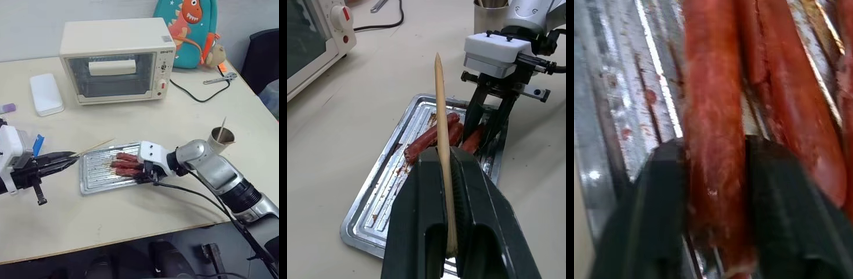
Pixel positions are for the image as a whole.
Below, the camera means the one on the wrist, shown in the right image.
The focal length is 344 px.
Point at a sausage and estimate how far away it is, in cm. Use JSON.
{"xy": [713, 128], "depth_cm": 8.8}
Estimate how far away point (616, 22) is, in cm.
11.9
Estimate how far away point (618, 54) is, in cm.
11.4
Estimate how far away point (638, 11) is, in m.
0.121
